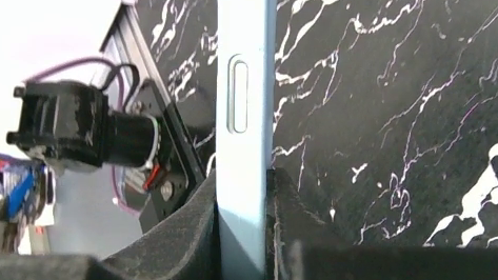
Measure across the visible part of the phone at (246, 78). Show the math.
Physical size ≈ 1.4 cm
Edges: (217, 78), (274, 79)
Size in the image = sqrt((274 - 217)^2 + (79 - 78)^2) = 57 px
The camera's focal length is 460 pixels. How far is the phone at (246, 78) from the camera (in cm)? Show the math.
Depth = focal length * physical size / size in the image = 460 * 1.4 / 57 = 11.3 cm
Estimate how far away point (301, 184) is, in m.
0.341
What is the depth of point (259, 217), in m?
0.111
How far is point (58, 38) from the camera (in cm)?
70.6
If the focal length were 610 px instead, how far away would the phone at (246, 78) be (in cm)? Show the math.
Depth = focal length * physical size / size in the image = 610 * 1.4 / 57 = 15.0 cm
